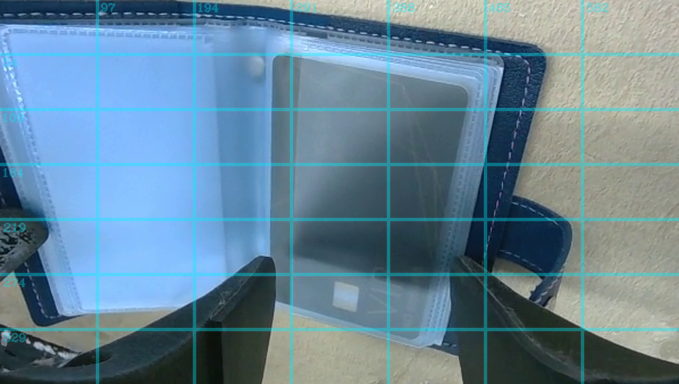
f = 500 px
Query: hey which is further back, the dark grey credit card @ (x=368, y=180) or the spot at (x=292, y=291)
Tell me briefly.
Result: The spot at (x=292, y=291) is farther.
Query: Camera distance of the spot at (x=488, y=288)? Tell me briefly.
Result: Its depth is about 11.0 cm.
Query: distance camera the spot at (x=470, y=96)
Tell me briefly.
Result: 13.0 cm, roughly.
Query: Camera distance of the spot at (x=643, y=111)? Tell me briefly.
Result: Roughly 12.2 cm from the viewpoint.
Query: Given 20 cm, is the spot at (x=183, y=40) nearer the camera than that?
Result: yes
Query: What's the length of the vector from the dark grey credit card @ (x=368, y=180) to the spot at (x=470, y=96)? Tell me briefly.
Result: 3.8 cm
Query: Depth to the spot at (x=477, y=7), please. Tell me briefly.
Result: Roughly 12.5 cm.
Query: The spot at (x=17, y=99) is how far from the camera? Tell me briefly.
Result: I'd estimate 13.4 cm.
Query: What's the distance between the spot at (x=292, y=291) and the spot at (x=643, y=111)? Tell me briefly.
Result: Looks like 12.2 cm.
